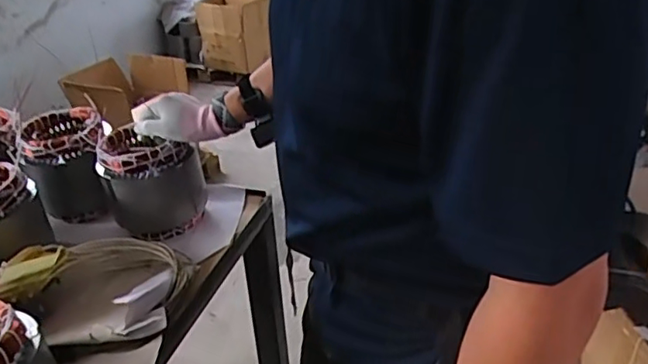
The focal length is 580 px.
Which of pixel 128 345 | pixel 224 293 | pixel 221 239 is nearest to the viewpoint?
pixel 128 345

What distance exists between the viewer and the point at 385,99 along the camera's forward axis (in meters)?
0.425

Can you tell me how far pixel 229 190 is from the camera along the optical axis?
1.100 m

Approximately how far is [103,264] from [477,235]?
690mm

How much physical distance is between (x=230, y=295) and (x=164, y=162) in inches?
54.21

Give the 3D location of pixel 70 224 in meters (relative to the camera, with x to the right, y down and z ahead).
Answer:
(-0.453, 0.075, 1.038)

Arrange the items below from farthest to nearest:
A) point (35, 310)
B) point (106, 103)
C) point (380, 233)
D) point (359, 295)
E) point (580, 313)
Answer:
point (106, 103)
point (35, 310)
point (359, 295)
point (380, 233)
point (580, 313)

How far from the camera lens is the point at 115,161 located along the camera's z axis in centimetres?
90.7

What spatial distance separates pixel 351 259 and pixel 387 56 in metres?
0.248

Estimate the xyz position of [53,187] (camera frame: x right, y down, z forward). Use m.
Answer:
(-0.470, 0.010, 1.009)

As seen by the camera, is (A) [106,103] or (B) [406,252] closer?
(B) [406,252]

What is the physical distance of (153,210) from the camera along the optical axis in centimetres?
95.9

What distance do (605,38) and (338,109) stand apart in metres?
0.191

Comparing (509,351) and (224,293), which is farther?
(224,293)

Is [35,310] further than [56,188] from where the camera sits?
No

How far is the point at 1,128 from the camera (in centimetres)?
100.6

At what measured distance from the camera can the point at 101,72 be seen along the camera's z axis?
2.685 metres

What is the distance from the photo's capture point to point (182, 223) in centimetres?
99.0

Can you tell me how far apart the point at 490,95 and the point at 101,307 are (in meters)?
0.697

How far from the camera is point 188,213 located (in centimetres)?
100.7

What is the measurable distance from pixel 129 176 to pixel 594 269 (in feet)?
2.385

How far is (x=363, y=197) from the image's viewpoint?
0.505 meters

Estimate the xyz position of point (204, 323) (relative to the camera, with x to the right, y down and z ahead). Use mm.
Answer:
(-421, 497, 2043)
